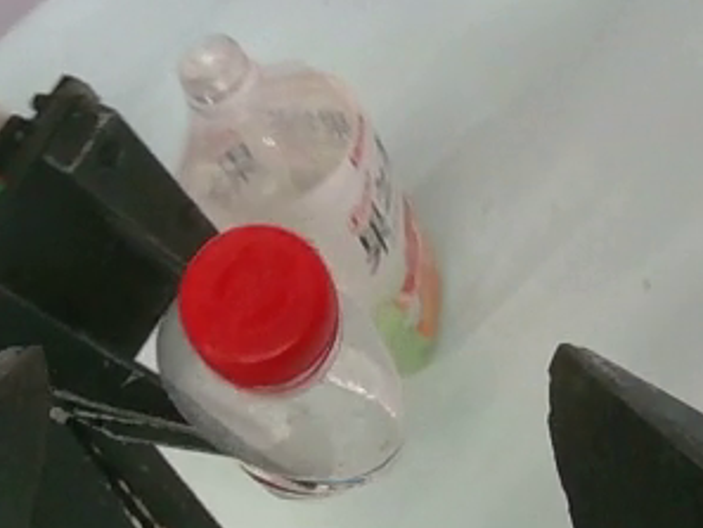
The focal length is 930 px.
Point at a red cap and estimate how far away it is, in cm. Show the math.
Location: (256, 290)
Edge pixels: (258, 226), (258, 387)
Size in the image = 387 - 226 = 161 px
True size ≈ 3.2 cm
Distance from the camera = focal length * true size / size in the image = 930 * 3.2 / 161 = 18.5 cm
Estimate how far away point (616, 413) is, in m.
0.118
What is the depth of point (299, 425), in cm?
23.7
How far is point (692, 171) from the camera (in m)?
0.507
